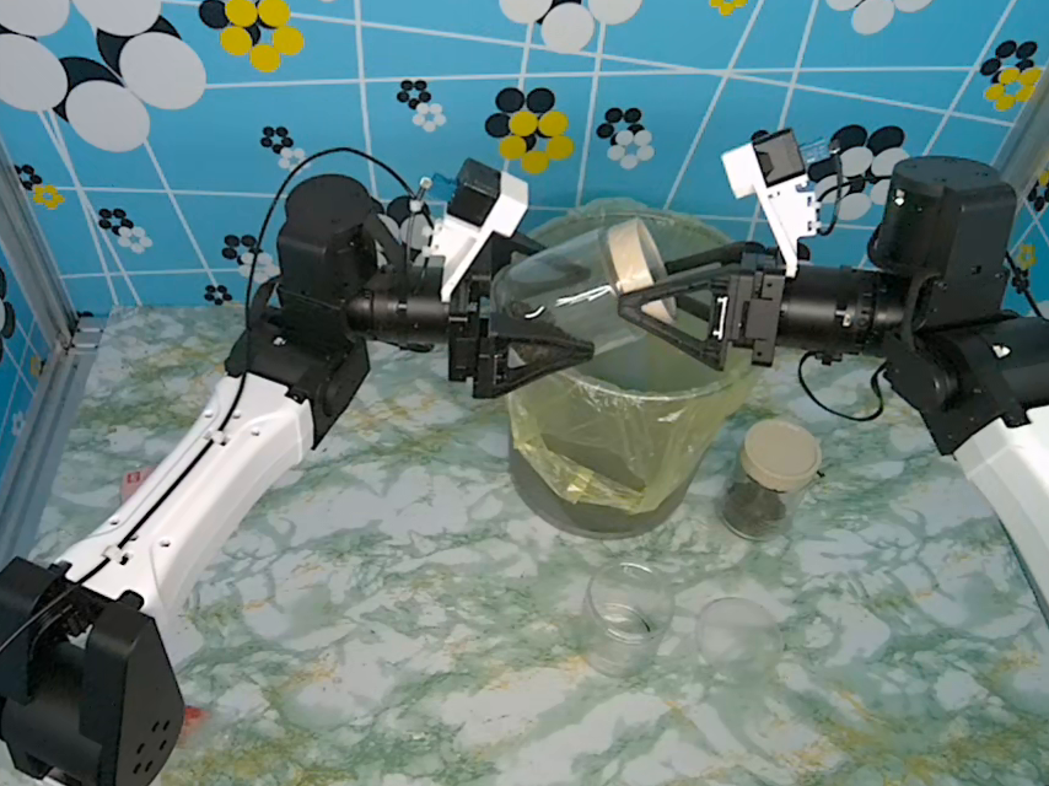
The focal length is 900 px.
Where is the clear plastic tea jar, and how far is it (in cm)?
(628, 603), 96.1 cm
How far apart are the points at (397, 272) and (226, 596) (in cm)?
48.5
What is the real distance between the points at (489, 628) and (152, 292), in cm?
65.5
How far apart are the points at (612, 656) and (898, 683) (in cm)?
28.8
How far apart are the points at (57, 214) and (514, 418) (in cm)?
65.1
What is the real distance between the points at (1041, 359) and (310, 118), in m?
0.785
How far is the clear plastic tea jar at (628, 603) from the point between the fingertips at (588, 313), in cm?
42.2
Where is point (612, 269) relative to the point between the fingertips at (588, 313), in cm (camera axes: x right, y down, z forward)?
0.7, -2.4, -5.3
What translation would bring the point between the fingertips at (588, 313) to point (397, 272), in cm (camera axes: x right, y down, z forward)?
-13.9, -2.9, -0.6
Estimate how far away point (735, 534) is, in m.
1.017
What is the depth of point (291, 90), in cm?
100.6
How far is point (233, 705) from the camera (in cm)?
89.8
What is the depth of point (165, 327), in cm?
122.8
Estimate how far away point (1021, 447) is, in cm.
47.8
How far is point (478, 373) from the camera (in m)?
0.623
